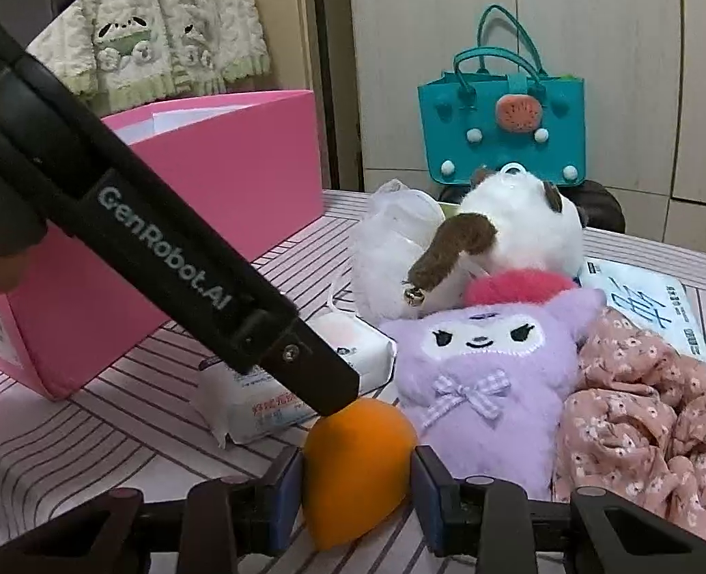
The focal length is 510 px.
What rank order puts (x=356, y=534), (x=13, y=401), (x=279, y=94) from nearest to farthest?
(x=356, y=534) → (x=13, y=401) → (x=279, y=94)

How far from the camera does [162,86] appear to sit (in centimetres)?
92.8

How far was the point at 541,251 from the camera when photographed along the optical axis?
249mm

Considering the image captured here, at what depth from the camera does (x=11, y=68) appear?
78mm

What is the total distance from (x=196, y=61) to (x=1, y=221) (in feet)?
3.427

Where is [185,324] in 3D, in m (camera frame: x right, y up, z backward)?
(-0.035, -0.007, -0.103)

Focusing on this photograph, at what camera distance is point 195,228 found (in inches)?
3.82

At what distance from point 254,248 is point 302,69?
0.976 meters

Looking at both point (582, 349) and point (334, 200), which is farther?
point (334, 200)

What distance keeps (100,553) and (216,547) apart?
0.020m

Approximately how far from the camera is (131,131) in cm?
45.2

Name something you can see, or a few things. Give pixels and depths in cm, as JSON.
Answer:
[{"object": "white-and-brown plush", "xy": [521, 220], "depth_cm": 24.7}, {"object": "floral pink cloth", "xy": [672, 419], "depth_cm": 15.0}, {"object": "purple plush", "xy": [479, 371], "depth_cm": 17.3}, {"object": "orange sponge", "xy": [357, 466], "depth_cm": 13.5}]

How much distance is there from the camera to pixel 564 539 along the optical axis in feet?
0.286

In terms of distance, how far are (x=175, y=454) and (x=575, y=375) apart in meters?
0.162

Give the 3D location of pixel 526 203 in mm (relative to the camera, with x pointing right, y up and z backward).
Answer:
(89, 45, -250)

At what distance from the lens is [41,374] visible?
212mm

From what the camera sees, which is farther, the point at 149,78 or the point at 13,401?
the point at 149,78

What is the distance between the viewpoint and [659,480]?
12.2cm
